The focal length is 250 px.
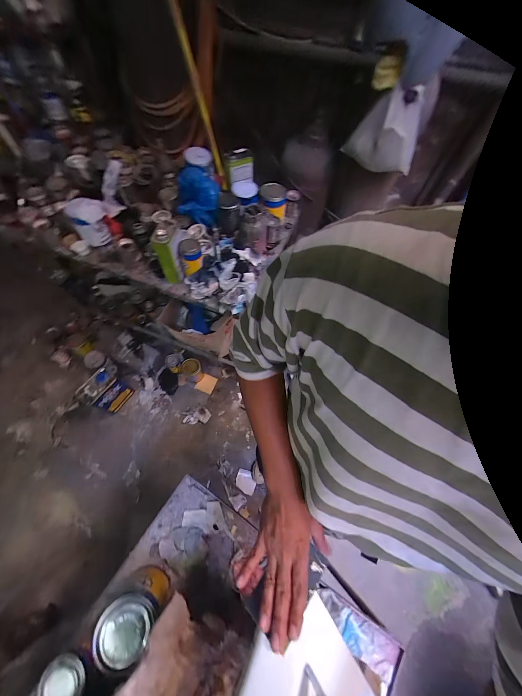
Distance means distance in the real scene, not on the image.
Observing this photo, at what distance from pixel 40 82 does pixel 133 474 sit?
1922 mm

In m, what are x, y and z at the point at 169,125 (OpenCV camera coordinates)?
(-0.440, -1.069, 1.181)

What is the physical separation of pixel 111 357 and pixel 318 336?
1.448 m

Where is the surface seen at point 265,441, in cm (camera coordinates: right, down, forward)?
(0.9, 16.9, 44.4)

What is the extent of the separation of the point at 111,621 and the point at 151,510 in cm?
98.7

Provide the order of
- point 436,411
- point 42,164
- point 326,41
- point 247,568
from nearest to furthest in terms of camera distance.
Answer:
point 436,411 < point 247,568 < point 42,164 < point 326,41

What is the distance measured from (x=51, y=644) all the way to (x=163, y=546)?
641 mm

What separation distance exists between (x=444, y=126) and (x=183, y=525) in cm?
184.3

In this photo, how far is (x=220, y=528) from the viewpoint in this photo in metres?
0.610

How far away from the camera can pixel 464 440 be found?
17.7 cm

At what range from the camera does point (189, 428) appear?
1326 millimetres

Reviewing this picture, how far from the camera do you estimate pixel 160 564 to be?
57.4 cm

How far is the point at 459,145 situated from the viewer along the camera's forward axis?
106.9cm

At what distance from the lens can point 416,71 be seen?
730 mm

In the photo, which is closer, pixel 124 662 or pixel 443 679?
pixel 124 662

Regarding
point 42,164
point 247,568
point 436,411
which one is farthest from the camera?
point 42,164

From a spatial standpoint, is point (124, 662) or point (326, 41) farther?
point (326, 41)

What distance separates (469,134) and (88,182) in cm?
159.4

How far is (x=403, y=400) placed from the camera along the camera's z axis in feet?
0.622

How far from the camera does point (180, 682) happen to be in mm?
371

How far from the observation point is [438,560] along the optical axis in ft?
0.989

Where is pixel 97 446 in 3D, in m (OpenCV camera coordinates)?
(-0.846, 0.512, 1.275)
